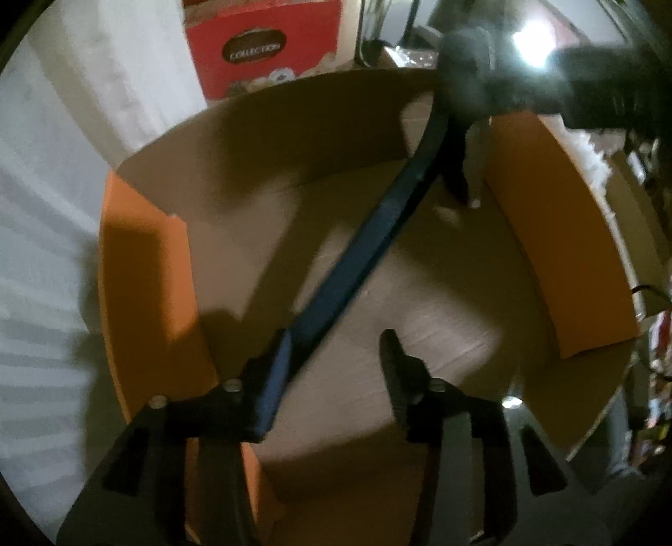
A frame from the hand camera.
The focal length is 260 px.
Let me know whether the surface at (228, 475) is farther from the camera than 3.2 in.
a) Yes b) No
b
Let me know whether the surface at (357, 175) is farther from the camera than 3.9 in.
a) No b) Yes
b
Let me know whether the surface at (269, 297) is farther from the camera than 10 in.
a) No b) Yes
a
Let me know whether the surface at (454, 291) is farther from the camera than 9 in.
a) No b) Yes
a
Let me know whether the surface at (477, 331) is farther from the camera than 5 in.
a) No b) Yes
b
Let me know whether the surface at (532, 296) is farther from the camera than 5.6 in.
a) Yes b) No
a
